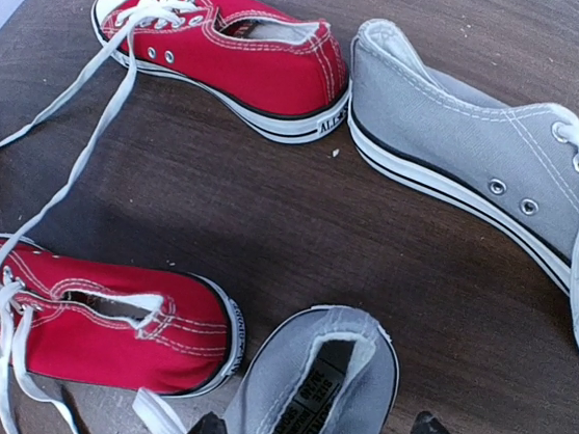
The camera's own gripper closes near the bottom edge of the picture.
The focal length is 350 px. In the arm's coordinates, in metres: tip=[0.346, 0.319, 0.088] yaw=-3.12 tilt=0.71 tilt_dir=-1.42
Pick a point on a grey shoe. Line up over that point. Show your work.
Grey shoe: pixel (309, 409)
Going straight down, the gripper lands at: (323, 418)
Gap right in the picture ≈ -0.004 m
Gap up in the picture ≈ 0.004 m
Picture right, in the arm's axes = (cos(yaw), sin(yaw)) = (cos(-3.12), sin(-3.12)) = (-1.000, -0.022)
Picture up, in the arm's axes = (-sin(yaw), cos(yaw)) = (0.022, -1.000)
Move = gap right · picture right + gap up · picture up = -0.004 · (-1.000, -0.022) + 0.004 · (0.022, -1.000) = (0.004, -0.004) m
New position = tip + move = (0.346, 0.319) + (0.004, -0.004) = (0.350, 0.315) m
Distance to move = √(0.004² + (-0.004)²) = 0.006 m
Lined up before moving (within 0.02 m)? 0.006 < 0.02, so yes
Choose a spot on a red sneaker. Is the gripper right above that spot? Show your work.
Red sneaker: pixel (274, 66)
Going straight down, the gripper lands at: (323, 418)
Gap right in the picture ≈ -0.017 m
Gap up in the picture ≈ 0.147 m
Picture right, in the arm's axes = (cos(yaw), sin(yaw)) = (cos(-3.12), sin(-3.12)) = (-1.000, -0.022)
Picture up, in the arm's axes = (-sin(yaw), cos(yaw)) = (0.022, -1.000)
Move = gap right · picture right + gap up · picture up = -0.017 · (-1.000, -0.022) + 0.147 · (0.022, -1.000) = (0.020, -0.147) m
New position = tip + move = (0.346, 0.319) + (0.020, -0.147) = (0.366, 0.172) m
Distance to move = √(0.020² + (-0.147)²) = 0.148 m
Lined up (within 0.02 m)? 0.148 ≥ 0.02, so no
